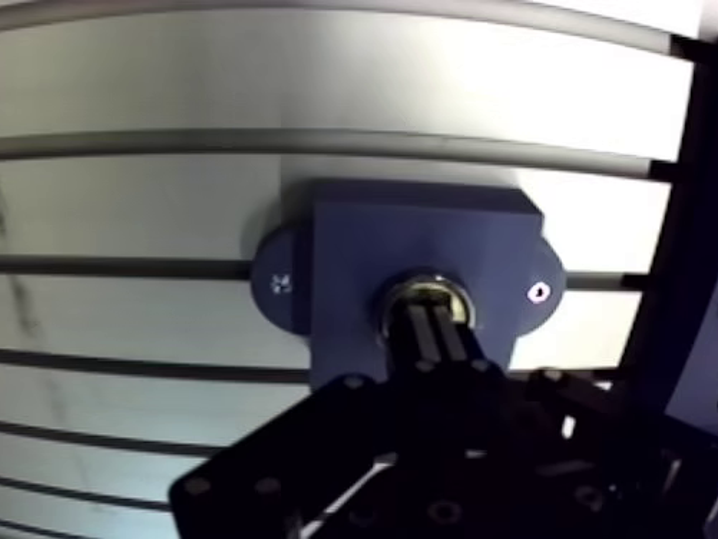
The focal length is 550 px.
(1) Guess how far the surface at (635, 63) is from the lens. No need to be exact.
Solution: roughly 17 cm
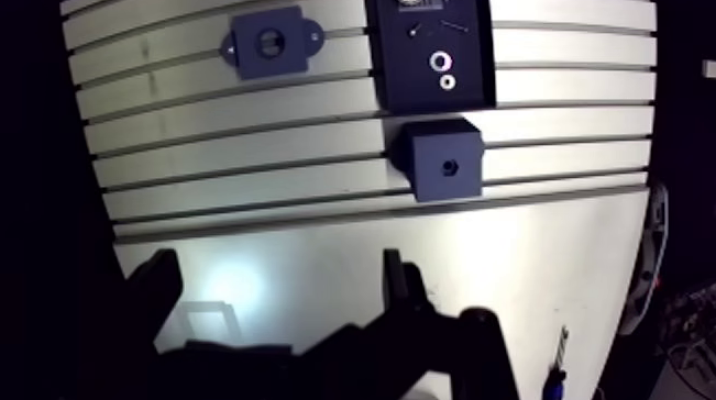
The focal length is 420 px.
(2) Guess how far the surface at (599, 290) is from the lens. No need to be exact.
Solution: roughly 58 cm
